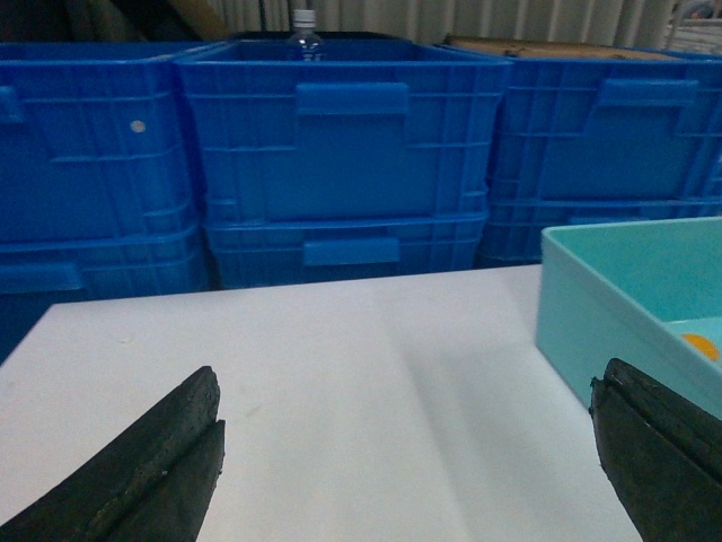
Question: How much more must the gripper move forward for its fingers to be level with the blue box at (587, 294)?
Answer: Around 7.0 in to go.

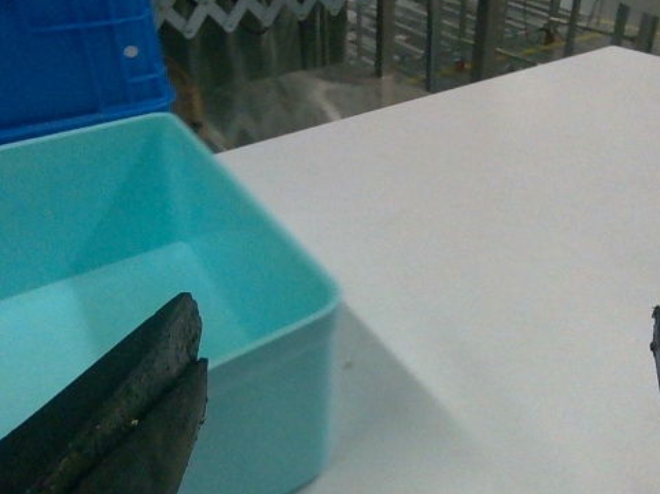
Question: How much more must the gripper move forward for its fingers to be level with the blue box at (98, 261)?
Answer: Around 9.7 in to go.

